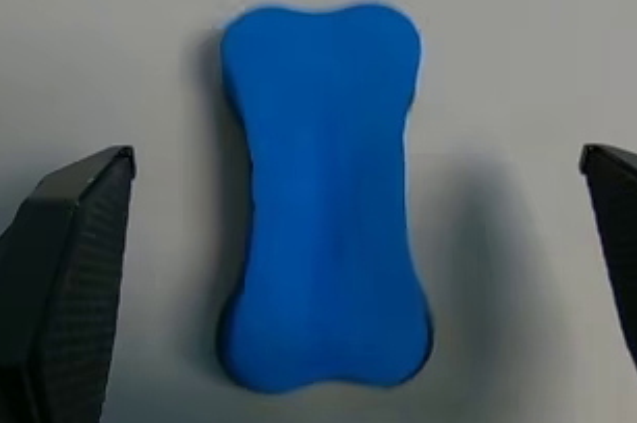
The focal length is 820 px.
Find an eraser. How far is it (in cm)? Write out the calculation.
Position in the image: (326, 198)
Opposite edges: (313, 11), (327, 382)
Size in the image = sqrt((327 - 313)^2 + (382 - 11)^2) = 371 px
True size: about 7.2 cm
Distance = focal length * true size / size in the image = 820 * 7.2 / 371 = 15.9 cm
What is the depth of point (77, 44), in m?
0.170
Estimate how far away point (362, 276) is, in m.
0.154
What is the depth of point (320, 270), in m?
0.154
